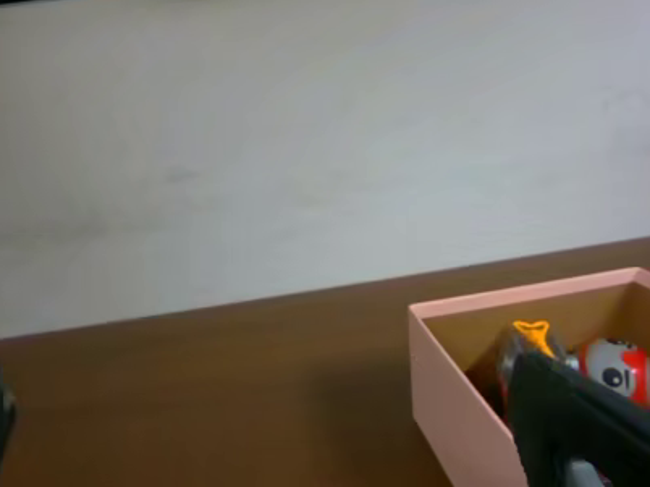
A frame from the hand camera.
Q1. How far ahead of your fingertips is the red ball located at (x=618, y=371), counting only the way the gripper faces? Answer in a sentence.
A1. Projected onto the approach axis, the distance from the fingertips to the red ball located at (x=618, y=371) comes to 20.8 cm.

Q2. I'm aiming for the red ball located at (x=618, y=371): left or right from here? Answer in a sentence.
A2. Horizontally, the red ball located at (x=618, y=371) is offset from the gripper to the right.

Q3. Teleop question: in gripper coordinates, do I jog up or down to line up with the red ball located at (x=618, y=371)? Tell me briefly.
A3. You'd move down.

